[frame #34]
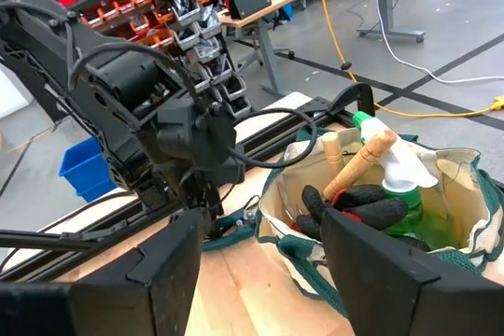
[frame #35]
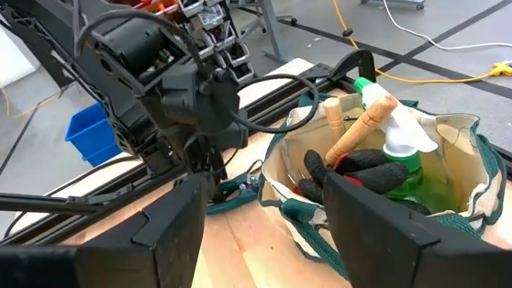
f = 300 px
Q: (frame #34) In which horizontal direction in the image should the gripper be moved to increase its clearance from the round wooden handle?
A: Left
